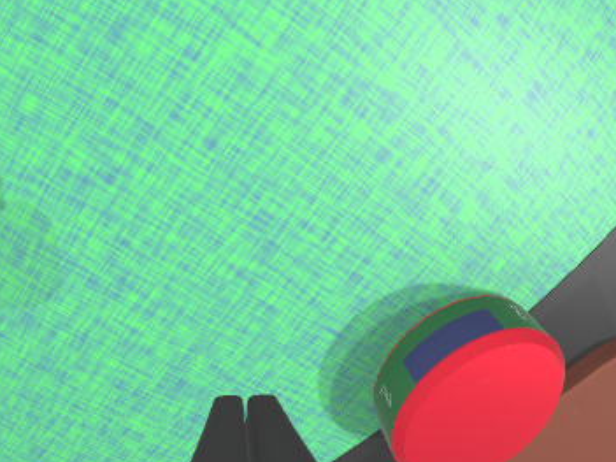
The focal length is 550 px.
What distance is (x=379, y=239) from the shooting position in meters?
0.212

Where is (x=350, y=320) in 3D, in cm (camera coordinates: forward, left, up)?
(22.4, -1.8, -3.7)

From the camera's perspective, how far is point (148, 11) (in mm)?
159

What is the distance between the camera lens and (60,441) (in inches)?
8.64

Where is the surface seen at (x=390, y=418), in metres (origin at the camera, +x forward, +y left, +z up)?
(0.215, -0.036, -0.076)

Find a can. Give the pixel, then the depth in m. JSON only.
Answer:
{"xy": [467, 389], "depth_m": 0.207}

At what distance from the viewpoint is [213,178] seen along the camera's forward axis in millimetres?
187

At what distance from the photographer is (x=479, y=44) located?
7.48 inches

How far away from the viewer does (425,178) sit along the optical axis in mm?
206

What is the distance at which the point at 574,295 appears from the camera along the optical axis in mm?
250

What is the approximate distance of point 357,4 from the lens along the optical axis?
0.572ft
